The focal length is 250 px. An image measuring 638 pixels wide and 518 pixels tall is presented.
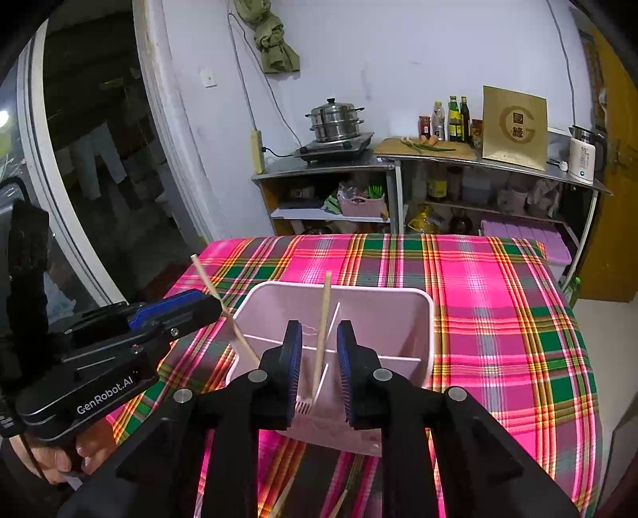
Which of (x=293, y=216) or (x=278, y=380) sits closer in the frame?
(x=278, y=380)

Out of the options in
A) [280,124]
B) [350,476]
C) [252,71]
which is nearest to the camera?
[350,476]

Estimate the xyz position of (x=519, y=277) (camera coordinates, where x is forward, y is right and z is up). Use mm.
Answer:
(307, 338, -18)

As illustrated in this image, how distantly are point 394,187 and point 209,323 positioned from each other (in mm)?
1016

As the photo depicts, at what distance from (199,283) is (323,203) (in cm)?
94.0

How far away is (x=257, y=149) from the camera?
45.09 inches

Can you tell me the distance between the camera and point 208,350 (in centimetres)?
33.5

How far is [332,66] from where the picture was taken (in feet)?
3.529

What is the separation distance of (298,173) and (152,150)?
86.47 inches

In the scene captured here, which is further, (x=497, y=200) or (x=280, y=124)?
(x=280, y=124)

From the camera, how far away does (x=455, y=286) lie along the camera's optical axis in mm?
336

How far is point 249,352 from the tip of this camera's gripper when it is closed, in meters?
0.085

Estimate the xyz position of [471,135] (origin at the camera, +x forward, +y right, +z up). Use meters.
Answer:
(0.957, 0.807, 0.689)

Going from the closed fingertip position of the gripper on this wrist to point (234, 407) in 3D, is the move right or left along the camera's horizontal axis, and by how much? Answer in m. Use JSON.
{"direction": "left", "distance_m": 0.026}

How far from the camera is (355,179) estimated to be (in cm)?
110.4

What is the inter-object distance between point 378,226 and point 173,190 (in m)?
1.465

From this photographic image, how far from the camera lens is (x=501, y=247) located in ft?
1.236

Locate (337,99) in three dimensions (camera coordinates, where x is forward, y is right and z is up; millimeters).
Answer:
(1210, 117, 999)

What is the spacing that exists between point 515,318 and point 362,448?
0.267m

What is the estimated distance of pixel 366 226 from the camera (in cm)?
131.9

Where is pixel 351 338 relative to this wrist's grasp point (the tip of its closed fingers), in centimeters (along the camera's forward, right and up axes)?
(-2.3, 1.4, 0.4)

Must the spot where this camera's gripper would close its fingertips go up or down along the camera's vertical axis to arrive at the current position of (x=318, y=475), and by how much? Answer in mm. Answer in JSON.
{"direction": "down", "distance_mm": 169}

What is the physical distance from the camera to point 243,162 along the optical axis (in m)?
1.140

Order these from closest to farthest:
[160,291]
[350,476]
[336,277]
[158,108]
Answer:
[350,476], [336,277], [158,108], [160,291]

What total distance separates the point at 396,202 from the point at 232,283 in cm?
84.1

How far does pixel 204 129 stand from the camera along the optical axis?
89.9cm

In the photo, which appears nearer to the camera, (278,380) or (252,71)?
(278,380)
